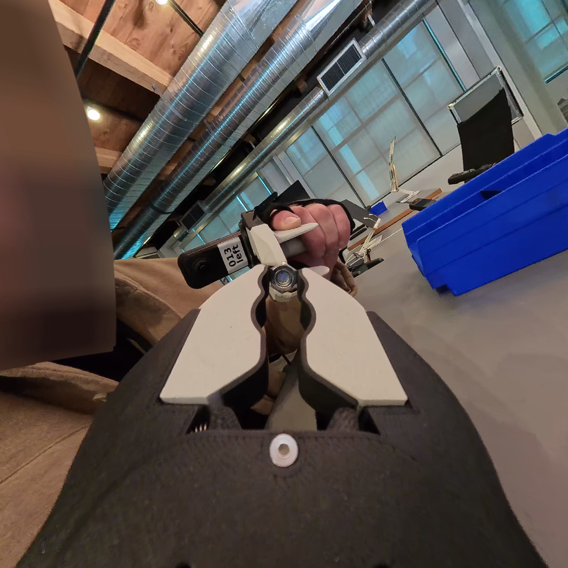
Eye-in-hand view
Answer this for the image: point (489, 387) closer to the camera than point (420, 360)?
Answer:
no
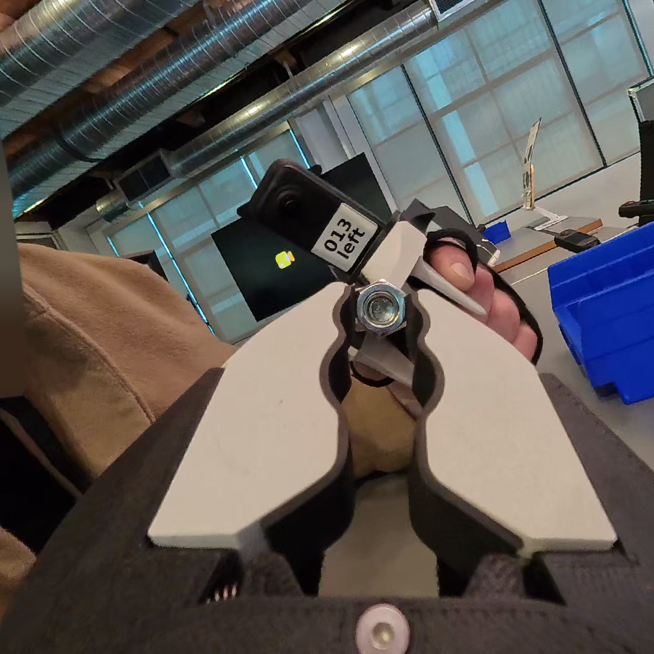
Answer this for the image: point (174, 41) closer to the camera than point (107, 174)?
Answer:
yes
